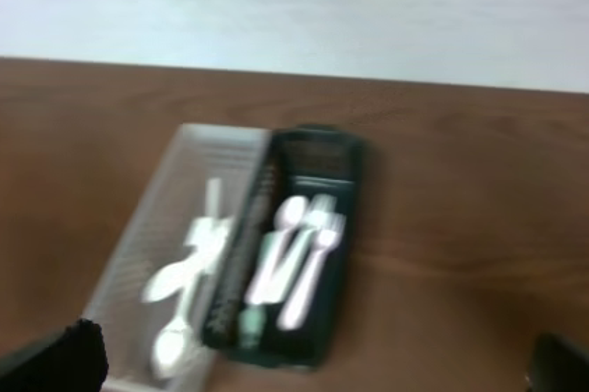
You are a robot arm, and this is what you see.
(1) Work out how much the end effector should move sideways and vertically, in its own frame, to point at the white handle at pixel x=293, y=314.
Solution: Left: 24 mm, down: 272 mm
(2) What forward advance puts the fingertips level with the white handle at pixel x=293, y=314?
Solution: Around 347 mm
